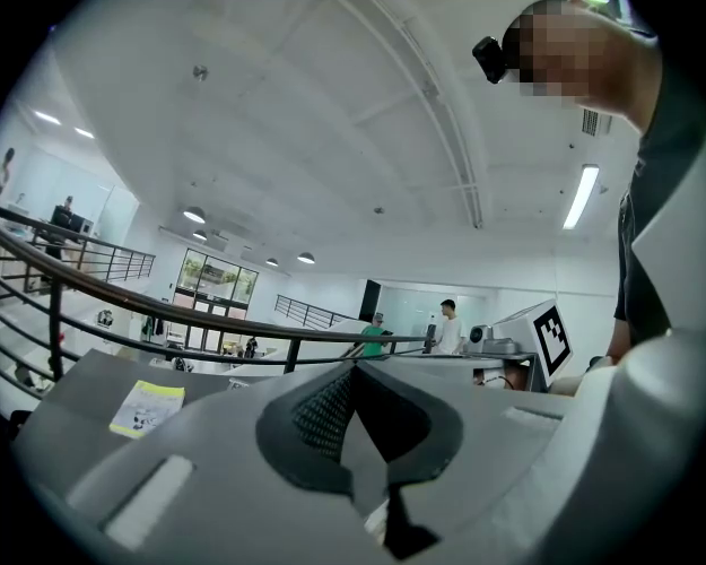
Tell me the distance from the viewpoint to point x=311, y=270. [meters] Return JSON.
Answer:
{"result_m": 6.099}
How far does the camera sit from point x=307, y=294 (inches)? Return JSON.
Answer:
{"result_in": 249.6}
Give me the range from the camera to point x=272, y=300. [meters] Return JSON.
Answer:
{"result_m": 6.874}
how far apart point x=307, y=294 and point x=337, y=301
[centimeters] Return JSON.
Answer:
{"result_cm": 157.3}
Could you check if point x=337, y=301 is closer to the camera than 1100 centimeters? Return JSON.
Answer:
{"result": true}
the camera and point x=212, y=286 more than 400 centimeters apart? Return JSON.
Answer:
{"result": true}
